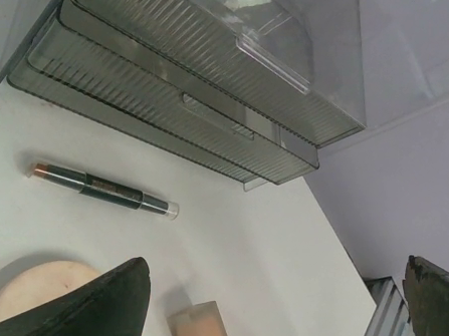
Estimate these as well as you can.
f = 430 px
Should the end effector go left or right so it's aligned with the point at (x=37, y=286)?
Left
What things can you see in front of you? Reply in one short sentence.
I can see a dark stick-shaped item with a clear end, clear plastic drawers, a round beige object and a small tan block-like object on a white surface.
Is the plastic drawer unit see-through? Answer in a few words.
Yes, it is.
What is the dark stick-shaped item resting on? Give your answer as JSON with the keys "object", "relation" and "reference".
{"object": "dark stick-shaped item", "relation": "on", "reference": "white surface"}
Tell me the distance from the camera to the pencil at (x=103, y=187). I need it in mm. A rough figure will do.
Roughly 329 mm
